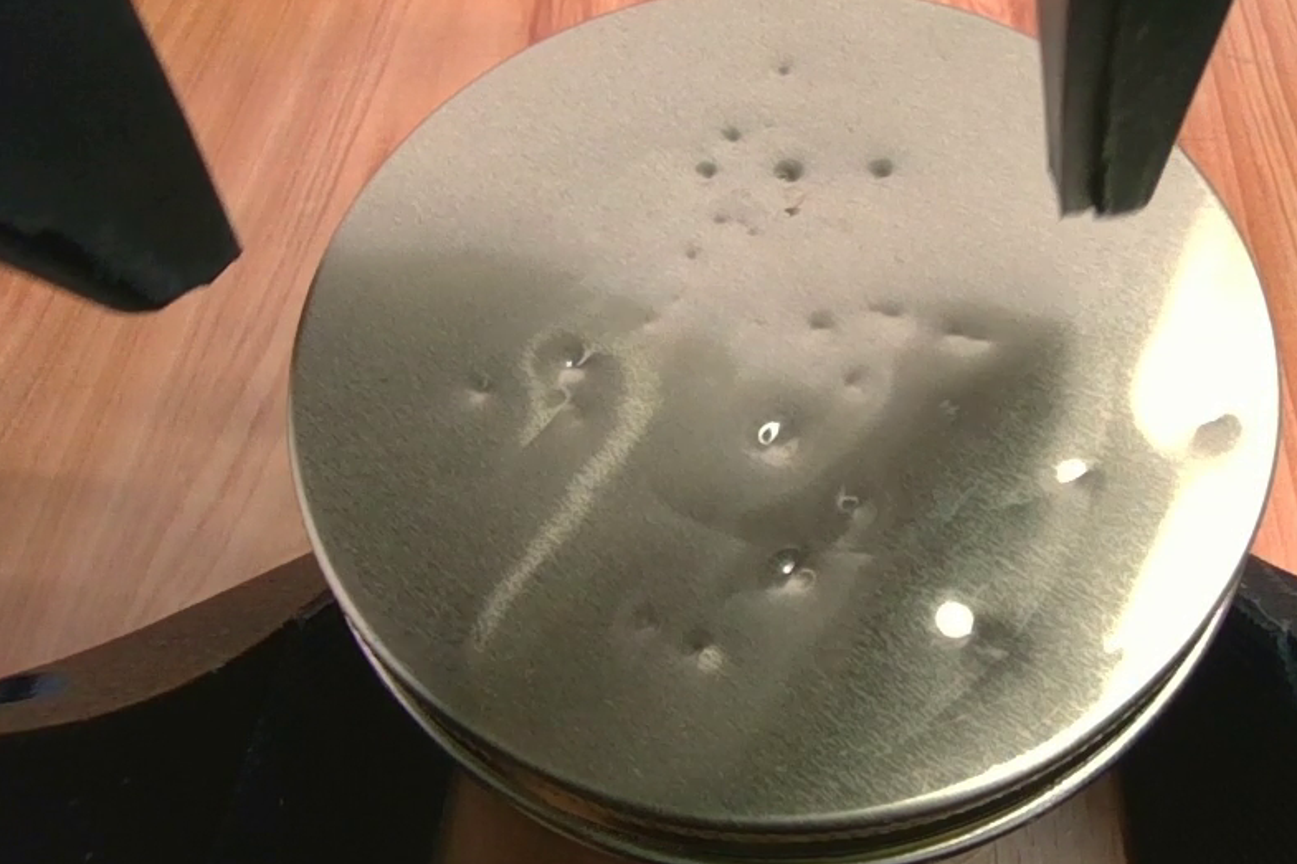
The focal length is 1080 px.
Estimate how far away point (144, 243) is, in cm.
8.7
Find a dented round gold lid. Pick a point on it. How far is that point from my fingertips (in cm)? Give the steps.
Where the fingertips would meet: at (788, 504), depth: about 14.9 cm
Dented round gold lid: at (788, 428), depth: about 8.3 cm
Forward = object depth - fingertip depth = 8.3 - 14.9 = -6.6 cm
Right of the fingertips: about 0.0 cm
Down from the fingertips: about -1.4 cm
Straight-line distance = sqrt(forward^2 + right^2 + down^2) = sqrt((-6.6)^2 + 0.0^2 + (-1.4)^2) = 6.7 cm
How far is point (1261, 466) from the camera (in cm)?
8.2
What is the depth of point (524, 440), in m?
0.083
